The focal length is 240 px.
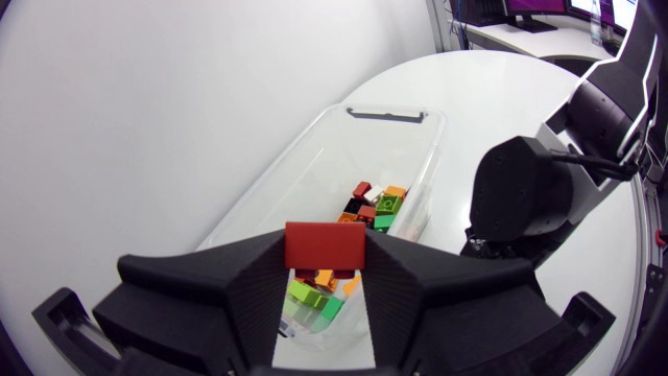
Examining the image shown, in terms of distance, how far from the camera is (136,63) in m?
0.322

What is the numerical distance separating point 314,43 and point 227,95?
12.37 inches

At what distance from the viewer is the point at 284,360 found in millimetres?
262

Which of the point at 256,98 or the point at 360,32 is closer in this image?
the point at 256,98

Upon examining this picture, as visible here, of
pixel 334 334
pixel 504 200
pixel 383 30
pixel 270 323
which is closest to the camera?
pixel 270 323

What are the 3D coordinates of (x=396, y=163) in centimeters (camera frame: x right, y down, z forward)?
(11.4, -1.1, 36.2)

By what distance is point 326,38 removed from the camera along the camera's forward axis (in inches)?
25.86

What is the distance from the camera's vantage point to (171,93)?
0.401m

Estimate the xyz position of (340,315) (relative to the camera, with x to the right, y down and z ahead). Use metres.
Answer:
(0.011, 0.100, 0.140)

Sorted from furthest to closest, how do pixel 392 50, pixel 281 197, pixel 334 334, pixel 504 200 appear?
pixel 392 50 > pixel 281 197 > pixel 334 334 > pixel 504 200

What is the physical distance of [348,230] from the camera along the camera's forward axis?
0.095 m

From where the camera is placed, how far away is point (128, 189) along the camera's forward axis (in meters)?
0.372

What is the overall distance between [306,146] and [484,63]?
0.748 metres

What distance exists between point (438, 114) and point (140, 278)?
29.0 centimetres

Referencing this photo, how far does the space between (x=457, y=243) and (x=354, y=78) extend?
660 millimetres

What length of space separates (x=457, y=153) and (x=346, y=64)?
0.498m

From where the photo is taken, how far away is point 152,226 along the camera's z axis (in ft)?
1.394

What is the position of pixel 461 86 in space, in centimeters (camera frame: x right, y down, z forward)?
(40.5, -24.7, 58.1)

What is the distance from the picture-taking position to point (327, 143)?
0.358 meters

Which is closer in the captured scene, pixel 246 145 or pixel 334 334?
pixel 334 334

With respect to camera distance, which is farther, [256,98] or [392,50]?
[392,50]

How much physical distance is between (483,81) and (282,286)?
75.1cm

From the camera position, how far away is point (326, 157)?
1.176 ft
